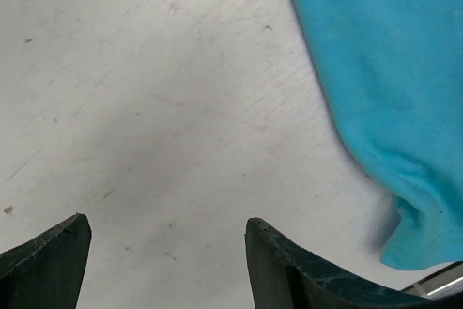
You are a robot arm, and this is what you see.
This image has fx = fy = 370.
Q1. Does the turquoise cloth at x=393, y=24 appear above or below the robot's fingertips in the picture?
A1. In the picture, the turquoise cloth at x=393, y=24 is above the robot's fingertips.

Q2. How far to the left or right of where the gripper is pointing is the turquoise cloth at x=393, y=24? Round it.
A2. My estimate is 4 inches right.

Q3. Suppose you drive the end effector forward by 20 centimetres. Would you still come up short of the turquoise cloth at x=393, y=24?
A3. no

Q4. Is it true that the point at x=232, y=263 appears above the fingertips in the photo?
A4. No.

